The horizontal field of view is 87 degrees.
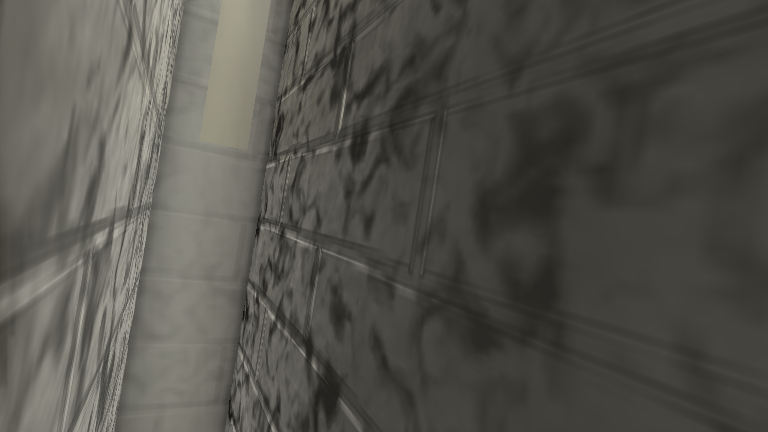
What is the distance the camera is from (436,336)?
133 mm

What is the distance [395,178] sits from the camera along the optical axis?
0.173m

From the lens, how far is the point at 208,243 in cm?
41.1

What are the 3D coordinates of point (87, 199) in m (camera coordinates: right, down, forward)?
(-0.071, -0.004, 0.096)

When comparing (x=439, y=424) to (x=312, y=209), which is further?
(x=312, y=209)

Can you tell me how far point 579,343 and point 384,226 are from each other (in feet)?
0.329

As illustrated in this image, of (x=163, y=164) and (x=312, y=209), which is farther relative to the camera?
(x=163, y=164)

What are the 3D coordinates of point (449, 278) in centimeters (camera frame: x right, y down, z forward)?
(2.1, 2.0, 13.1)

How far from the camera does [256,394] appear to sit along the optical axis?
0.331 metres

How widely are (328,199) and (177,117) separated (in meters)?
0.239

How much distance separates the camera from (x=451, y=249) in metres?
0.132

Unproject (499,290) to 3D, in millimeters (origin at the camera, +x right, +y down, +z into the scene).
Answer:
(32, 20, 111)

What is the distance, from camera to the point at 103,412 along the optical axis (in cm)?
23.3

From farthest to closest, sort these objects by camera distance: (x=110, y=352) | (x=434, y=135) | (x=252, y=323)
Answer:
(x=252, y=323)
(x=110, y=352)
(x=434, y=135)

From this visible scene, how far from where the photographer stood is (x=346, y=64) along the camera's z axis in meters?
0.251

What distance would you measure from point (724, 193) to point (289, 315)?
0.256 metres

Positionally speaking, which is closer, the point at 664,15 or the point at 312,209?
the point at 664,15

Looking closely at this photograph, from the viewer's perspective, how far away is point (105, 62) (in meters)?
0.092

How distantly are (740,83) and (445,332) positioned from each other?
94mm

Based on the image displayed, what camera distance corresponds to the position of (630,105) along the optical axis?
8.6 cm

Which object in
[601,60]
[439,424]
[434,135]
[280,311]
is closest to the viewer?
[601,60]

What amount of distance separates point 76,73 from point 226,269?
0.376 meters

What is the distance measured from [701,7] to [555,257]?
0.186 ft
